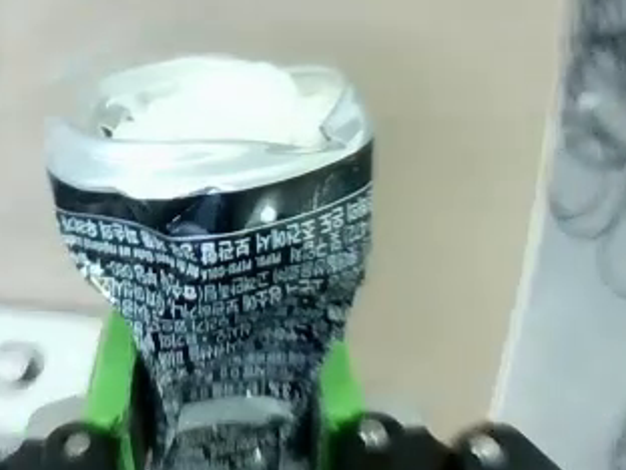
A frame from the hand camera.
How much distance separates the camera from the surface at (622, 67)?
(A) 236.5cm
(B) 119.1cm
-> B
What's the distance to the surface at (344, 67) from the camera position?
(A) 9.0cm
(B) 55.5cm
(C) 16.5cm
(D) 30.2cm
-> D
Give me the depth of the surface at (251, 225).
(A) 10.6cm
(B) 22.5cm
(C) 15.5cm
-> A
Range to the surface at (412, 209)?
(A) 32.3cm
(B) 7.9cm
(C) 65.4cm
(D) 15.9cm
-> A
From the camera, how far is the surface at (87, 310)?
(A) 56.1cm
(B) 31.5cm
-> B
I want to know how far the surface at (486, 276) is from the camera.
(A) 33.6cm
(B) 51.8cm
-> A
